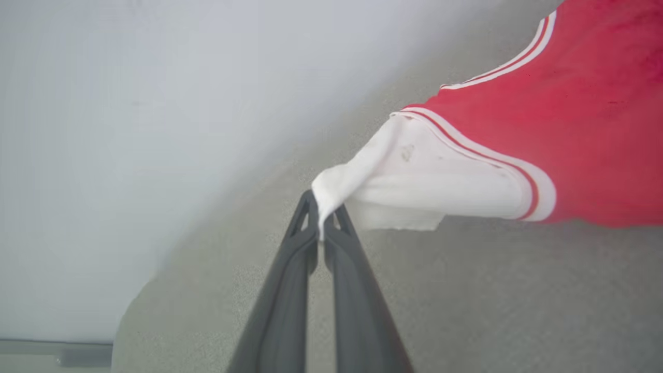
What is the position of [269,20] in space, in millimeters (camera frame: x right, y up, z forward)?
(-94, 254, 397)

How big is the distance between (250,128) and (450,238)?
0.408 metres

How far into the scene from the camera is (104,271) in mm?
579

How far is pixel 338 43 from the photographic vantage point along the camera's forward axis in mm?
468

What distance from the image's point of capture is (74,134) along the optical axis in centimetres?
38.2

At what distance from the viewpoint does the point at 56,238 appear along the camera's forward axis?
0.476 m

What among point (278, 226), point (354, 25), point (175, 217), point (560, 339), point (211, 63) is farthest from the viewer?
point (175, 217)

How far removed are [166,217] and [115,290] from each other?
292 millimetres

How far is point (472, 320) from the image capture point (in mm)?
210

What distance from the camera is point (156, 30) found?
34.7 cm

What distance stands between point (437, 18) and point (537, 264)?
1.690ft

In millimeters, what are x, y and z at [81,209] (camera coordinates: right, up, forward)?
(-469, -56, 462)

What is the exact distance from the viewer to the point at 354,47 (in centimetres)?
48.5

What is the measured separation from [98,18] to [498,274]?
54.7 cm

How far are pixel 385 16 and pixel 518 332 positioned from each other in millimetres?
515

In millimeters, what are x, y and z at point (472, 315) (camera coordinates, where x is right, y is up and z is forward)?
(123, -117, 212)

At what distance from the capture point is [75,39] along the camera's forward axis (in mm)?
314

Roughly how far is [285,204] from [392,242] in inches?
6.51

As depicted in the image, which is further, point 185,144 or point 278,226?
point 185,144

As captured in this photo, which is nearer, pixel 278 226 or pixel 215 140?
pixel 278 226

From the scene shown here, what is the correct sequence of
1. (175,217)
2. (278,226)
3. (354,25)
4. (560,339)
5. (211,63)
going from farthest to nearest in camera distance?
(175,217), (354,25), (211,63), (278,226), (560,339)

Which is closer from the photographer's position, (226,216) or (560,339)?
(560,339)

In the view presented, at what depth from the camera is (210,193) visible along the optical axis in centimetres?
56.3
